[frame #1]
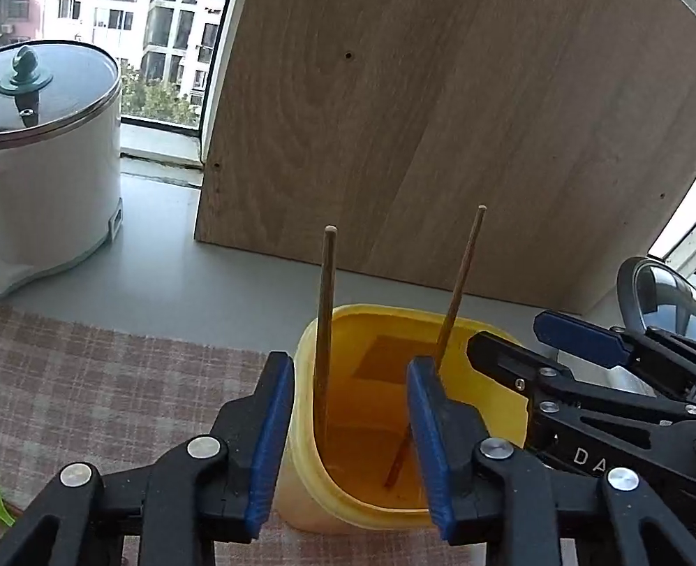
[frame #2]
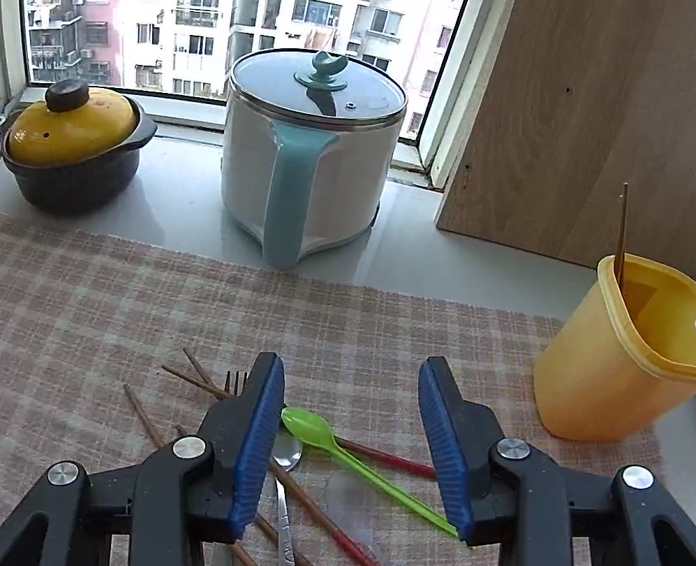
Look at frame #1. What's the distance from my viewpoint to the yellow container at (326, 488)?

16.1 cm

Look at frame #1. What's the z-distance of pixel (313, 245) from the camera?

41.7 cm

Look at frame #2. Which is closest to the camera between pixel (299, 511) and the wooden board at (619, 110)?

pixel (299, 511)

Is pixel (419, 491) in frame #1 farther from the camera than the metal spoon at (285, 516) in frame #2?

yes

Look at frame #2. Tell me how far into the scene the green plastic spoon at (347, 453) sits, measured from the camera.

28.6 cm

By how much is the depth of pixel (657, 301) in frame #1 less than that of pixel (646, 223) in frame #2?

7.8 cm

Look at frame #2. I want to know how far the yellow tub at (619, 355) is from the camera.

25.2 cm

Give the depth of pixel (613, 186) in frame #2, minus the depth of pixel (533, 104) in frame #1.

10.8 cm

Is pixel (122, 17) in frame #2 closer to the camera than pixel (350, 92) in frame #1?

no

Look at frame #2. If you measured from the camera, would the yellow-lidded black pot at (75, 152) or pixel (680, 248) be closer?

the yellow-lidded black pot at (75, 152)

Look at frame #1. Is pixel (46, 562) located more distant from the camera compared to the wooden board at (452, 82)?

no

